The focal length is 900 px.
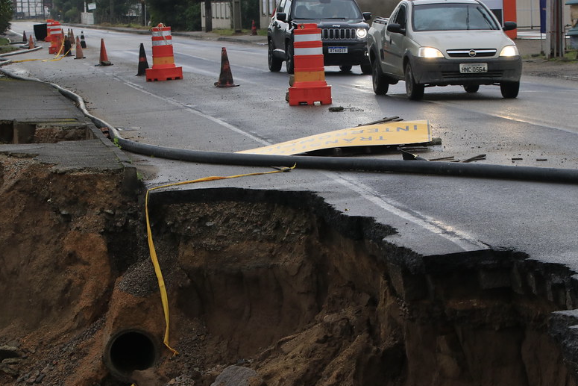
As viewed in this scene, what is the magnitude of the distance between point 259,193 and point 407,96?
941cm

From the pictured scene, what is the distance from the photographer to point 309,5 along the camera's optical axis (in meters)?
23.3

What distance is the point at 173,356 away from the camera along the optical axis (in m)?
7.00

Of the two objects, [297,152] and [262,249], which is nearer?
[262,249]

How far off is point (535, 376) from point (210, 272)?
313 centimetres

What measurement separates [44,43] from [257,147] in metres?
42.5

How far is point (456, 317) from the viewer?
5.12m

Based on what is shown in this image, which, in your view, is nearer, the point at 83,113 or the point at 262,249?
the point at 262,249

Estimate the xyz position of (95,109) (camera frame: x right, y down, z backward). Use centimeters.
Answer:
(-325, -140, -1500)

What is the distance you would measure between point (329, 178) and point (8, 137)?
217 inches

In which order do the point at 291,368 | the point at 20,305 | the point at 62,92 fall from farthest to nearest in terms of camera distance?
the point at 62,92 > the point at 20,305 > the point at 291,368

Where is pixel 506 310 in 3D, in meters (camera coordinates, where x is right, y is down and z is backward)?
(1.24, 0.67, -5.13)

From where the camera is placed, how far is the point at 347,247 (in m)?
6.29

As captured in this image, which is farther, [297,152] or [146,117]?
[146,117]

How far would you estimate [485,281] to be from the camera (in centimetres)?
527

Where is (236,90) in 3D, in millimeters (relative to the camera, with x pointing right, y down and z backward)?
(-1069, -2091, -18323)

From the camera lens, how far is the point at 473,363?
503 cm

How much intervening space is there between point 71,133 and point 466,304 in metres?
7.27

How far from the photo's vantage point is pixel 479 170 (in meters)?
8.14

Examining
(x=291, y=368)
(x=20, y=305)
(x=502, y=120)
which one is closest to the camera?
(x=291, y=368)

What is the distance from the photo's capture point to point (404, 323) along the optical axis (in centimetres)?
523

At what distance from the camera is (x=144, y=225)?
25.2 feet

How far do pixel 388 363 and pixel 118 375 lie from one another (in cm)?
258
